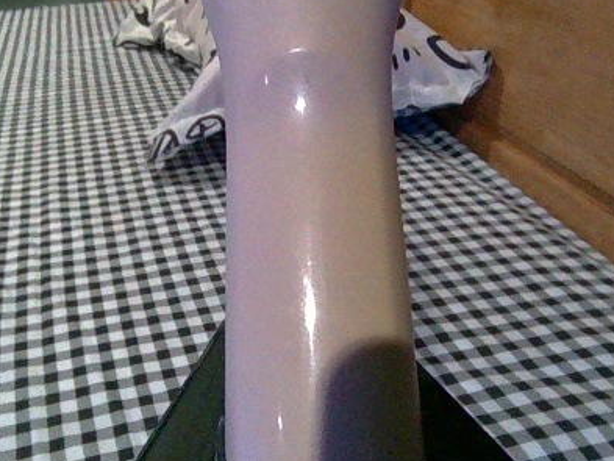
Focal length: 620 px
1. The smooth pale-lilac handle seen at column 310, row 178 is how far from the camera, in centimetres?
8
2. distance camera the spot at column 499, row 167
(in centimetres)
76
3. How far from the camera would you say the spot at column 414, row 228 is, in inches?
25
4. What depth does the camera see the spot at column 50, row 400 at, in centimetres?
43
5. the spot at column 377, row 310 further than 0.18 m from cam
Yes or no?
no
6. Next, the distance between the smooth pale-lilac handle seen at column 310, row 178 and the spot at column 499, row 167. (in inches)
28
